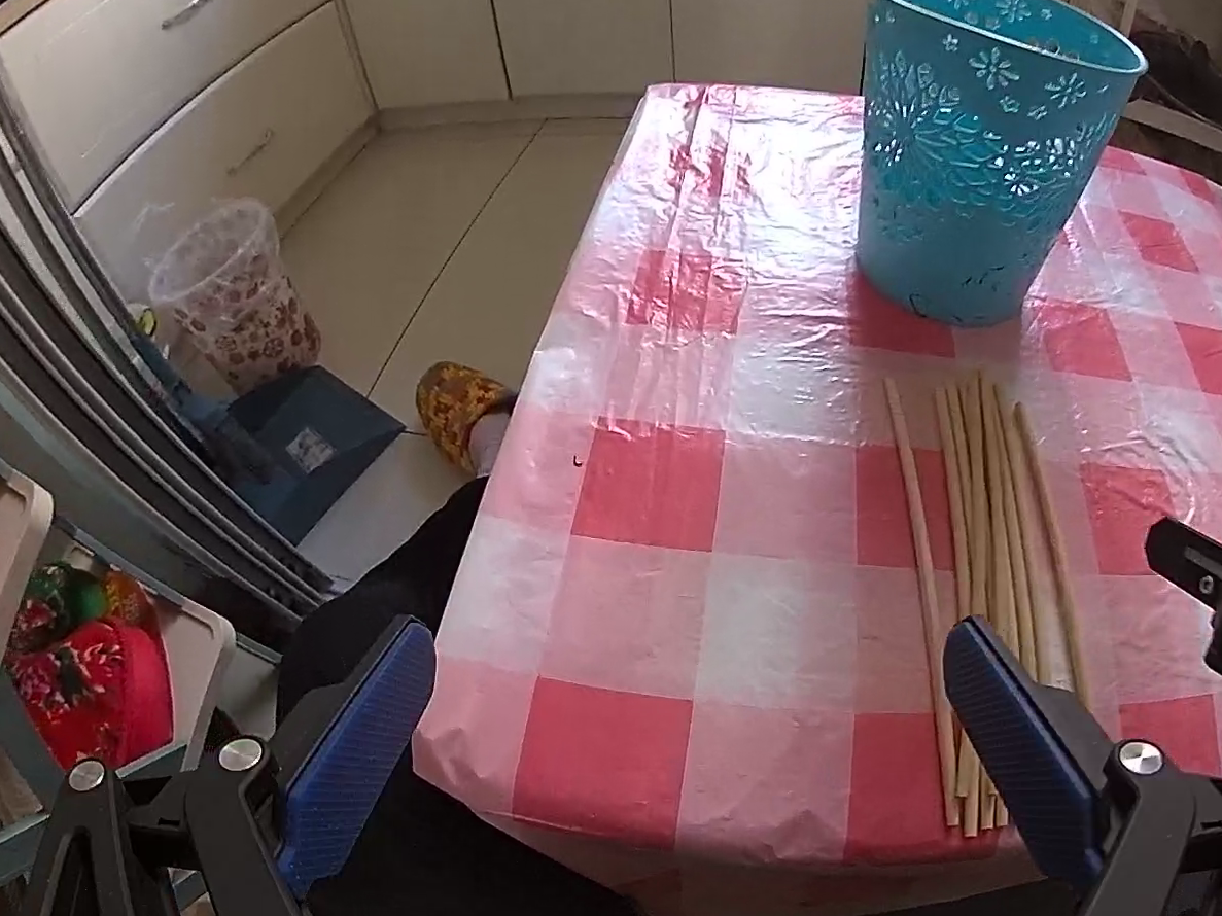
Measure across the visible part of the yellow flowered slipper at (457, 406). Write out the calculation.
Actual size ≈ 10.3 cm
Edge pixels: (436, 445), (478, 371)
Size in the image = √((478 - 436)² + (445 - 371)²) = 85 px
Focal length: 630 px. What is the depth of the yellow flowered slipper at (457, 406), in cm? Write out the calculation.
Depth = focal length · actual size / size in the image = 630 · 10.3 / 85 = 76.3 cm
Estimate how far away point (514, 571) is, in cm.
22.6
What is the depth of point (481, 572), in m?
0.224
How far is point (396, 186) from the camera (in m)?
1.155
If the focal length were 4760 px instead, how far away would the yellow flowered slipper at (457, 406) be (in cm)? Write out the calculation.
Depth = focal length · actual size / size in the image = 4760 · 10.3 / 85 = 576.8 cm
